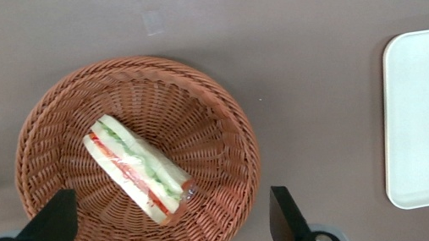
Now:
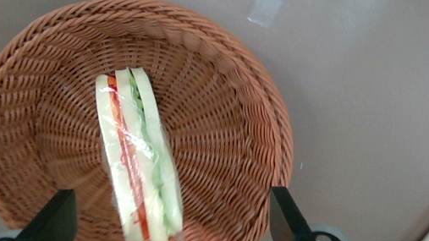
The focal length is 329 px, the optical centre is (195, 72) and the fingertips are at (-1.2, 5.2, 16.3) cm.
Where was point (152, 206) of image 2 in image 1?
[157, 190]
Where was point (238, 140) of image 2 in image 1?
[215, 135]
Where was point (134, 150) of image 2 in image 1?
[128, 166]
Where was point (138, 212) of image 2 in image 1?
[152, 200]
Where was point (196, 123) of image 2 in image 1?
[178, 133]
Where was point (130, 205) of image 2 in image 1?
[145, 198]
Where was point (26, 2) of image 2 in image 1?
[13, 124]
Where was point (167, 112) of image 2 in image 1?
[155, 133]
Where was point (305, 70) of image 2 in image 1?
[213, 41]
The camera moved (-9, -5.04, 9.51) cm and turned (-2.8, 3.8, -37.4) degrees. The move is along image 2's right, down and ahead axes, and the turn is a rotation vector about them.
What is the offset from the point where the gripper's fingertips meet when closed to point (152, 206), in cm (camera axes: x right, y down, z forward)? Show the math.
Same point in image 1: (157, 190)
Lens distortion: small
Corrected for the turn = (157, 190) rotated by (2.8, -3.8, 37.4) degrees = (78, 121)
Shift in y = 121 - 206 = -85 px
Pixels from centre = 121 - 72 = 49 px
Depth = (focal length · move down - pixels from centre · move ahead) / shift = (329 · (-5.04) - 49 · 9.51) / (-85) = (-1658.16 - 465.99) / (-85) = -2124.15 / (-85) = 25.0 cm
Right of the camera = (x - centre x) · depth / focal length = (152 - 195) · 25.0 / 329 = -3.3 cm
Down from the camera = (y - centre y) · depth / focal length = (206 - 72) · 25.0 / 329 = 10.2 cm
Offset = (right, down, depth) - fingertips = (-3.3, 10.2, 25.0) - (-1.2, 5.2, 16.3) = (-2.1, 5.0, 8.7) cm
Between the fingers? no
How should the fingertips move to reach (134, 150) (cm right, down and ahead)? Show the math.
Same point in image 1: (128, 166)
Lens distortion: small
Corrected for the turn = (128, 166) rotated by (2.8, -3.8, 37.4) degrees = (68, 84)
Shift in x = 68 - 134 = -66 px
Pixels from centre = 68 - 195 = -127 px
Depth = (focal length · move right - pixels from centre · move ahead) / shift = (329 · (-9) - (-127) · 9.51) / (-66) = (-2961 - (-1207.77)) / (-66) = -1753.23 / (-66) = 26.6 cm
Right of the camera = (x - centre x) · depth / focal length = (134 - 195) · 26.6 / 329 = -4.9 cm
Down from the camera = (y - centre y) · depth / focal length = (150 - 72) · 26.6 / 329 = 6.3 cm
Offset = (right, down, depth) - fingertips = (-4.9, 6.3, 26.6) - (-1.2, 5.2, 16.3) = (-3.7, 1.1, 10.3) cm
Between the fingers? no
